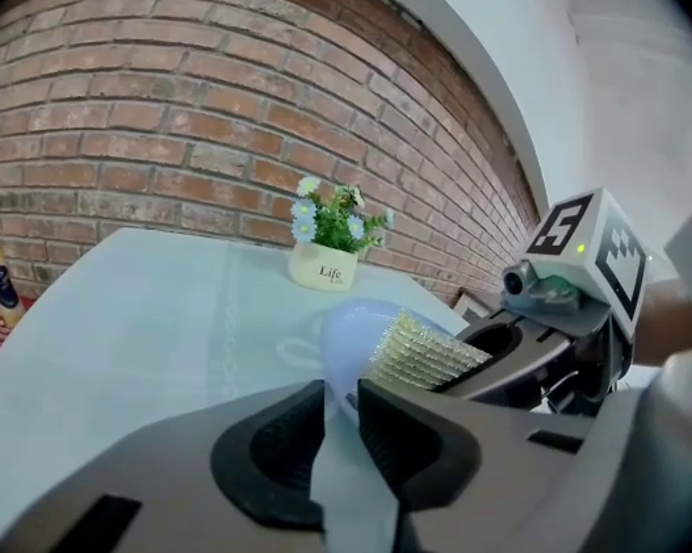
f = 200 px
1. At what distance from the camera does the spot at pixel (339, 172) appear? Give it in m. Roughly is fine. Digits only.
0.43
2. Where in the image do you see the flat yellow-green bristly scrubber, and how far from the camera (in m)? If it isn't there, say "skip".
(422, 352), 0.11m
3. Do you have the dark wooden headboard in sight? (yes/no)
No
